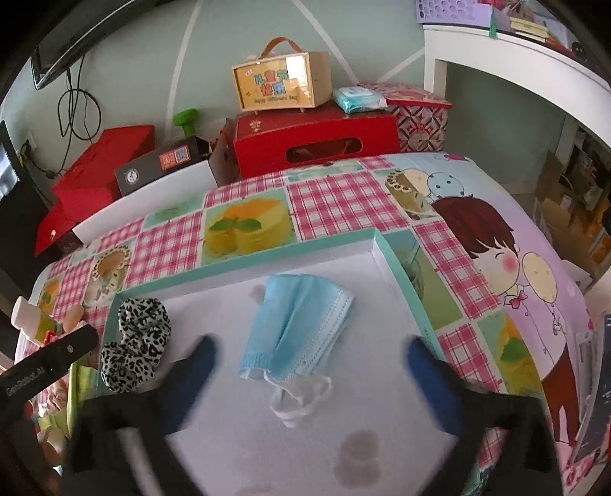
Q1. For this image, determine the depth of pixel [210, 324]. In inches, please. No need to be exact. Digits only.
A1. 8

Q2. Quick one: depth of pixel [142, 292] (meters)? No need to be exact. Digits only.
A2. 0.21

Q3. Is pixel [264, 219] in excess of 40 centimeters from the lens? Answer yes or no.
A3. no

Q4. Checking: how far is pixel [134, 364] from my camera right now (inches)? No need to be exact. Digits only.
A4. 6

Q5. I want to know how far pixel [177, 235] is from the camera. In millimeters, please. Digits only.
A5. 284

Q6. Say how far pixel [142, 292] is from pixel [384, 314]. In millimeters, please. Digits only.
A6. 243

